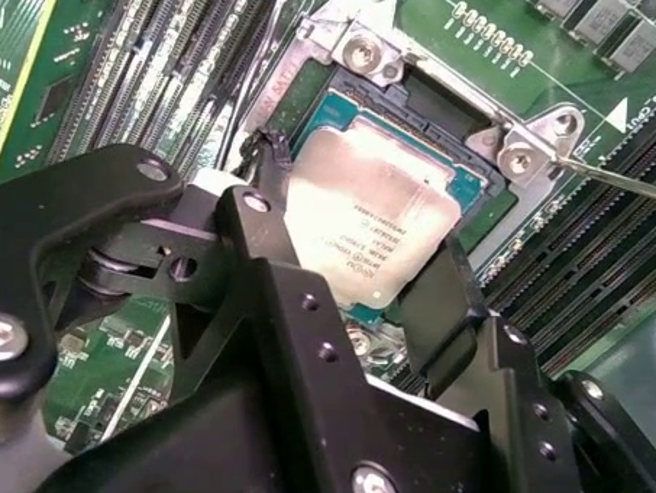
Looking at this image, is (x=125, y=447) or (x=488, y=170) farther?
(x=488, y=170)

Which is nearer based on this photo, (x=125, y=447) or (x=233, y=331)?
(x=125, y=447)

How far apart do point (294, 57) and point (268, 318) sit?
7.7 centimetres

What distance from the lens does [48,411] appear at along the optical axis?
20.4 centimetres

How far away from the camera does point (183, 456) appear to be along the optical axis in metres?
0.063

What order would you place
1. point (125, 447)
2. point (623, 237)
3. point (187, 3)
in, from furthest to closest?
point (623, 237) > point (187, 3) > point (125, 447)

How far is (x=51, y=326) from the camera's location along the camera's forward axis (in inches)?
2.68

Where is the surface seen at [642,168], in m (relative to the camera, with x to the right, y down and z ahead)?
(0.079, -0.019, 0.145)

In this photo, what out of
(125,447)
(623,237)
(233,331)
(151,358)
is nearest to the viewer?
(125,447)

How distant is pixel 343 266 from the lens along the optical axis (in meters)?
0.155

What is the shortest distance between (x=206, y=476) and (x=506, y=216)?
115 mm

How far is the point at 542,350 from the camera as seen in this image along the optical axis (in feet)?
0.578

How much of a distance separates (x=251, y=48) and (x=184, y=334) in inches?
2.71

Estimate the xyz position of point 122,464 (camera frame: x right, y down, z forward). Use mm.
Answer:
(-22, 23, 59)

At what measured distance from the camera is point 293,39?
134 millimetres

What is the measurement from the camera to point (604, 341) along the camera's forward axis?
0.174 m

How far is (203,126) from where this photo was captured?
14.5 centimetres

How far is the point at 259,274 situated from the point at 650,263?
121 millimetres

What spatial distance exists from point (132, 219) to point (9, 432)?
45 mm

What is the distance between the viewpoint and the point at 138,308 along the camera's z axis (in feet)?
0.585

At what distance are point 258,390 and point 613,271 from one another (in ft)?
0.404

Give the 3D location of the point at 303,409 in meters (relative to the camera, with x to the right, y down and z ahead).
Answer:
(-0.003, 0.020, 0.070)

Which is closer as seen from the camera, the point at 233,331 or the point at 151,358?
the point at 233,331
